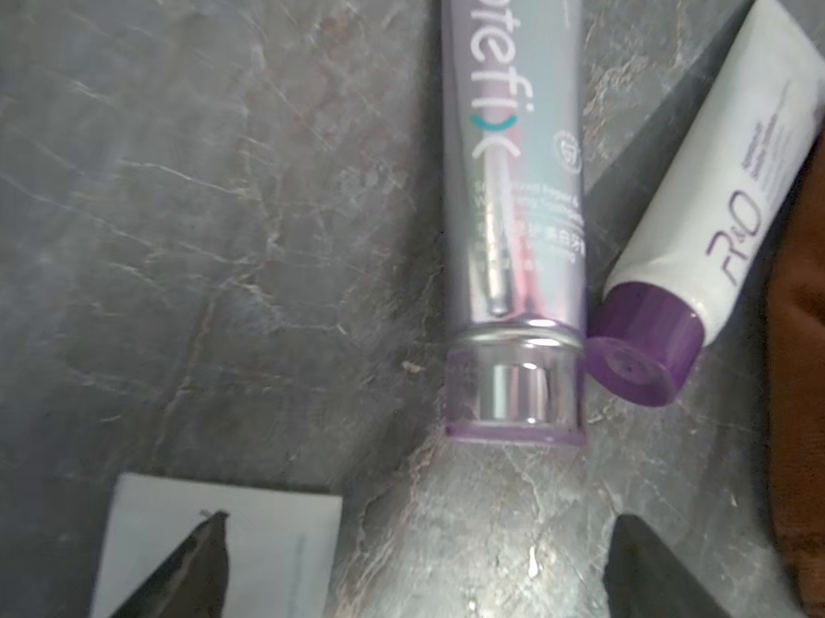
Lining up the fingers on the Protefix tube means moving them 2.7 centimetres to the right and 5.6 centimetres up.
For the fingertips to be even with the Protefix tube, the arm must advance 6.8 centimetres.
